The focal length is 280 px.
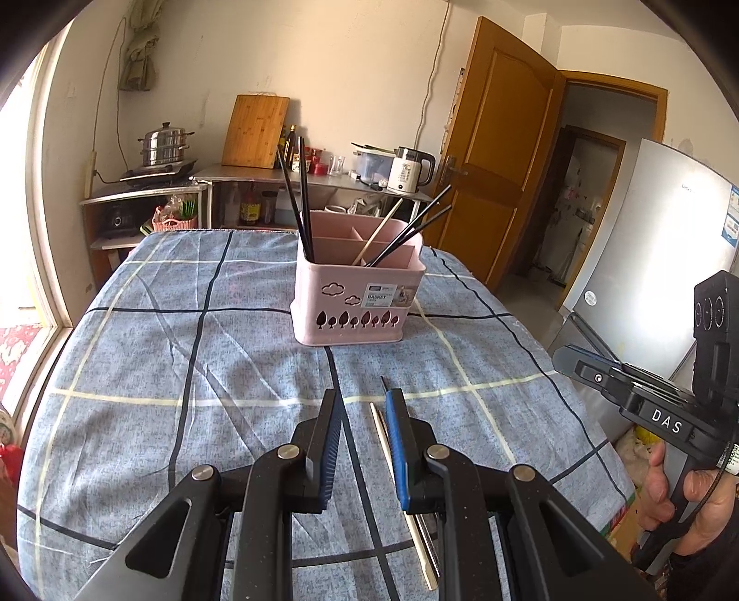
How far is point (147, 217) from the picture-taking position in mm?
1037

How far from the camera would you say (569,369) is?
6.08 inches

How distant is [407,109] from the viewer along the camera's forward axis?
1.364 metres

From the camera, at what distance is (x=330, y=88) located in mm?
1197

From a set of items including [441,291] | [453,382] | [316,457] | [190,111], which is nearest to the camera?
[316,457]

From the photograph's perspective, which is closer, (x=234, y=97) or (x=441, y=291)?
(x=441, y=291)

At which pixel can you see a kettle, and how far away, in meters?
(409, 171), 1.212 meters

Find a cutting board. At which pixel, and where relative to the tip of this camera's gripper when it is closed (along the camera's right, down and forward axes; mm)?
(254,132), offset (-608, -1078, 1075)

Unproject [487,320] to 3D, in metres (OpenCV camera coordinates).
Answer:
(0.221, -0.006, 0.486)

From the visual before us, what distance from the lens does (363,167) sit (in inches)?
54.53

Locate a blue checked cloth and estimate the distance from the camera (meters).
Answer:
(185, 370), 0.262 meters

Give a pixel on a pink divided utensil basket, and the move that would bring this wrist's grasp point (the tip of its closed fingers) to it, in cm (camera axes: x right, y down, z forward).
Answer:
[356,296], offset (-1.1, -6.6, 19.7)

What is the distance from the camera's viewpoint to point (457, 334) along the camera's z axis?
1.378ft

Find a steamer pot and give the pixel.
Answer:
[164,146]

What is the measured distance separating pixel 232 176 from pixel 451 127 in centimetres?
113.1

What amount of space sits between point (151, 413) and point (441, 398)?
31.9cm

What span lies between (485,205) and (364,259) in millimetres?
1537

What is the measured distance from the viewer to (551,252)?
308.5 cm

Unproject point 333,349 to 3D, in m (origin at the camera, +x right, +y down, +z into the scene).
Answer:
(-0.040, 0.032, 0.347)

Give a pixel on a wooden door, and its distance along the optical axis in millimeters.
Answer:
(499, 176), 1418 millimeters

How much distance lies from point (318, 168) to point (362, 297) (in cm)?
136.9

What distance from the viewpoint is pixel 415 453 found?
0.079 m

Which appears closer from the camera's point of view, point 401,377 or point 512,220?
point 401,377
